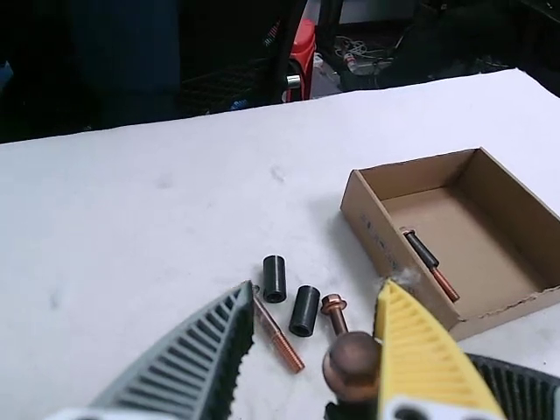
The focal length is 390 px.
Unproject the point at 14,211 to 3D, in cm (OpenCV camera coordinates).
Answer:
(-25.5, -0.1, 37.8)

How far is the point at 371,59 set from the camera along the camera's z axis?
1.965 m

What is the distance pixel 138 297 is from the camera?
1.041 feet

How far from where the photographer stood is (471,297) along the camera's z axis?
35.2 centimetres

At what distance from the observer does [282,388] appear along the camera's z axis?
27.1 cm

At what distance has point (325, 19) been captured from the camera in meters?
1.990

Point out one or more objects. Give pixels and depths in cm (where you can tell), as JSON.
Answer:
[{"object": "table", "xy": [130, 220], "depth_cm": 37.7}, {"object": "bolt", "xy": [351, 366]}, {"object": "box", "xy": [375, 223], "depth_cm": 35.0}]

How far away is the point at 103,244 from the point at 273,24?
1.840ft

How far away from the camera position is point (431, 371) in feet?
0.273

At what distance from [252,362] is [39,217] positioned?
9.81 inches

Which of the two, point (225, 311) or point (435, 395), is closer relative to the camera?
point (435, 395)

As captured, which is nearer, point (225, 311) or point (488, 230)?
point (225, 311)

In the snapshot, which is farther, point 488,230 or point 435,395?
point 488,230

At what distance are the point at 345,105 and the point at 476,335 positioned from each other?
12.97 inches

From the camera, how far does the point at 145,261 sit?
343mm

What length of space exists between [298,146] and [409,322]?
1.229ft

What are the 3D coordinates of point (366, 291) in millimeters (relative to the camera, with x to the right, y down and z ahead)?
(71, 67, 332)

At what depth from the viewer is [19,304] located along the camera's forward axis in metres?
0.308
